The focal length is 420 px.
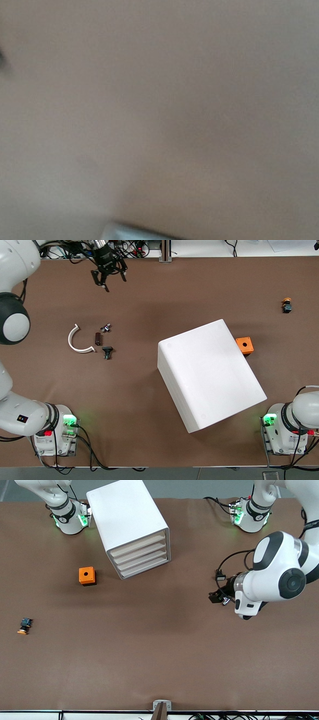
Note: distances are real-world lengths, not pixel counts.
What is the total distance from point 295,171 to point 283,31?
0.18 meters

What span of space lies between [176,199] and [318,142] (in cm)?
18.3

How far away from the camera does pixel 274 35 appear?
1.280 ft

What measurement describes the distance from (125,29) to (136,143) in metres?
0.14

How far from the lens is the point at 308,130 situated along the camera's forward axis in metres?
0.45

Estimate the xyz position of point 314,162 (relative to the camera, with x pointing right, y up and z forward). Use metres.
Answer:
(0.176, -0.047, 0.479)

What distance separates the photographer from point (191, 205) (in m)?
0.54

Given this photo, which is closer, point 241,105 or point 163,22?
point 163,22

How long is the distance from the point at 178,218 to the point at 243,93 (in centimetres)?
20.5

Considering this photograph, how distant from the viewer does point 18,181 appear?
20.87 inches

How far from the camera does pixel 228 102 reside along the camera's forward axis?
438mm

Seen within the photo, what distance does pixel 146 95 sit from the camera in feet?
1.44

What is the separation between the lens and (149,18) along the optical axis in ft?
1.27

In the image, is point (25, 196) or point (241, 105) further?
point (25, 196)

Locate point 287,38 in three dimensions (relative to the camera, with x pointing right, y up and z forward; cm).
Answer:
(11.8, 7.5, 39.1)

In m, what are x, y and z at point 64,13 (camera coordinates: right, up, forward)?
(-0.089, 0.099, 0.391)

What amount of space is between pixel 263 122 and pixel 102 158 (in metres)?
0.19

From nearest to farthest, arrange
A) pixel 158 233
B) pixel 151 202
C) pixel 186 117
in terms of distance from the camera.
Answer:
pixel 186 117 → pixel 151 202 → pixel 158 233

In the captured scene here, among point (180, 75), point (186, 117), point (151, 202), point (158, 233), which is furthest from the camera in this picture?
point (158, 233)

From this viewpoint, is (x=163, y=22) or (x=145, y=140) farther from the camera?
(x=145, y=140)

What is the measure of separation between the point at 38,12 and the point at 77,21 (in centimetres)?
3.7

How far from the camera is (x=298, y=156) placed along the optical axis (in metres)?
0.47

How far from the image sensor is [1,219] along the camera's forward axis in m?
0.58
